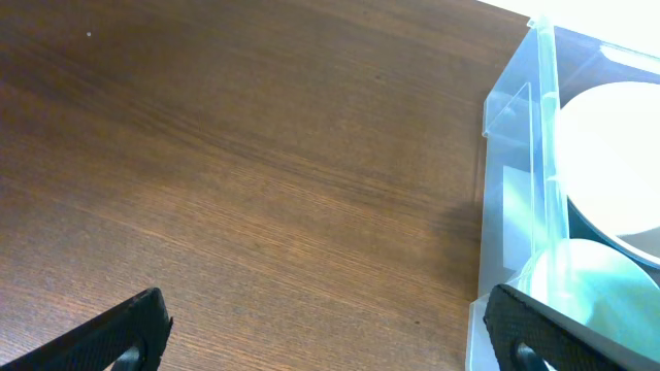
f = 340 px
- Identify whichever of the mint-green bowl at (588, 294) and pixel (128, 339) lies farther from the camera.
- the mint-green bowl at (588, 294)
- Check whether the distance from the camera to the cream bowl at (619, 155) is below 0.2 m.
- no
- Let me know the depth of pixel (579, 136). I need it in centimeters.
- about 38.1 cm
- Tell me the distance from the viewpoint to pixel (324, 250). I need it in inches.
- about 12.7 in
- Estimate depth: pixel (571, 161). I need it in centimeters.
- about 38.0 cm
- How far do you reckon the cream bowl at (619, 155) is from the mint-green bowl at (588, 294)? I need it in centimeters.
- about 18.8 cm
